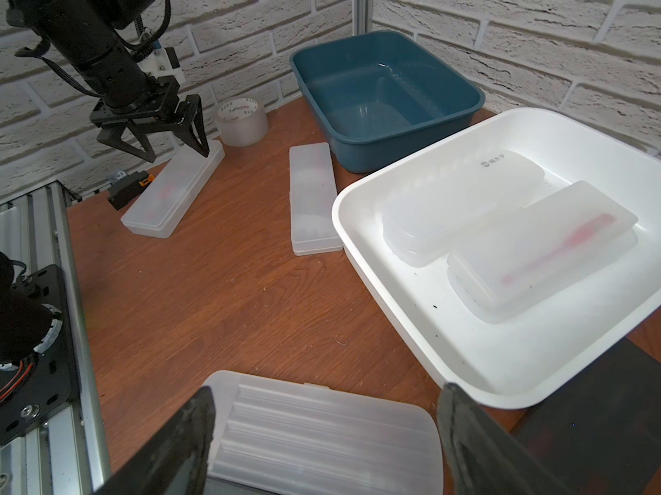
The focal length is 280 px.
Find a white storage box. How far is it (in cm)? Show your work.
Position in the image: (510, 361)
Endpoints: (460, 131), (619, 339)
Size in the image = √((619 - 460)² + (339 - 131)²) = 262 px
True size ≈ 26.6 cm
Distance from the camera = focal length · true size / size in the image = 280 · 26.6 / 262 = 28.4 cm
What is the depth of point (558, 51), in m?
0.43
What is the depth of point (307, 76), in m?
0.60
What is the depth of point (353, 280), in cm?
34.0
